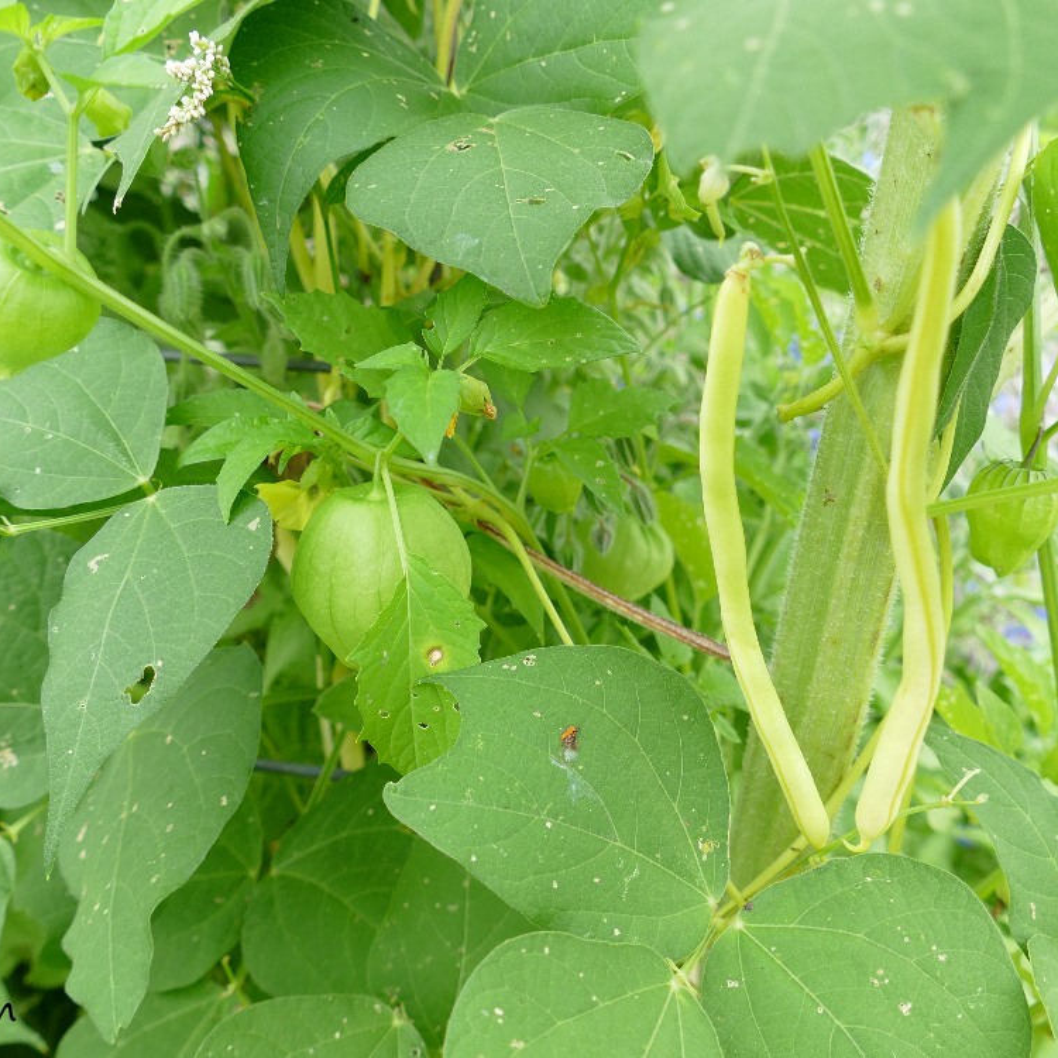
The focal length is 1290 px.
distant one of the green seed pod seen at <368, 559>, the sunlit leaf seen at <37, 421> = the sunlit leaf
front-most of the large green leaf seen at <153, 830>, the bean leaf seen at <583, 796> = the bean leaf
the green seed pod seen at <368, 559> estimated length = 4 centimeters
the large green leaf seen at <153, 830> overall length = 10 centimeters
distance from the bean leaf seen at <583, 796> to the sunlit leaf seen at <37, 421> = 18 centimeters
